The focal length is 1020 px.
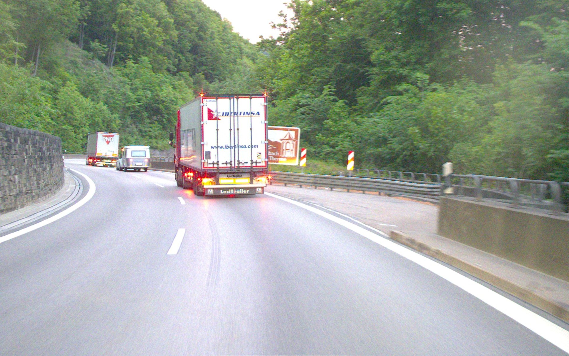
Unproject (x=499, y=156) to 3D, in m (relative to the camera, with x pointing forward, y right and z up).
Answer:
(47.22, 10.10, 0.81)

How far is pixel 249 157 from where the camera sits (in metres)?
37.5

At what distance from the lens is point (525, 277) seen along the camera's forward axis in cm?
1214

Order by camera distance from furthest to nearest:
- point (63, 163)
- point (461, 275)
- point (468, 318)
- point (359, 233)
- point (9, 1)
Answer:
point (9, 1) → point (63, 163) → point (359, 233) → point (461, 275) → point (468, 318)

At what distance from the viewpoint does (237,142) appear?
37.4m

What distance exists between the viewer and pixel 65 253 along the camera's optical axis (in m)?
16.7

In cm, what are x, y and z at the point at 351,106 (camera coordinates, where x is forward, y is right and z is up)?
(7509, 508, 497)

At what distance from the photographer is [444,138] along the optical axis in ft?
180

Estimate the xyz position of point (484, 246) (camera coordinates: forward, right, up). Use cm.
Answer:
(1562, 311, -110)

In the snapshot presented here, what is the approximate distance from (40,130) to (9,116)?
3131 millimetres

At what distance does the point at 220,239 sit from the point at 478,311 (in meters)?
9.53

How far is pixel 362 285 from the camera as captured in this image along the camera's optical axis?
12.2m

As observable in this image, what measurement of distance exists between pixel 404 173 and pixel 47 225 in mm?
38800

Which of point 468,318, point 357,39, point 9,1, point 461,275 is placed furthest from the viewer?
point 357,39

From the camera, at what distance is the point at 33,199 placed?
1241 inches

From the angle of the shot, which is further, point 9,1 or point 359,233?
point 9,1

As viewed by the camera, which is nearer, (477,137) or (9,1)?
(477,137)

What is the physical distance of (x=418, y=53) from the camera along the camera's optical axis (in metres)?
68.7

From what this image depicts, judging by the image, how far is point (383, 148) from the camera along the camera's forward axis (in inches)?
2414

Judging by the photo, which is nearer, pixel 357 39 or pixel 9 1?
pixel 9 1

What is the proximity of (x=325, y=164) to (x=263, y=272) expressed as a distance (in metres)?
55.9

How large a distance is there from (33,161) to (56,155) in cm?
741

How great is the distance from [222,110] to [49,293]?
25858 mm
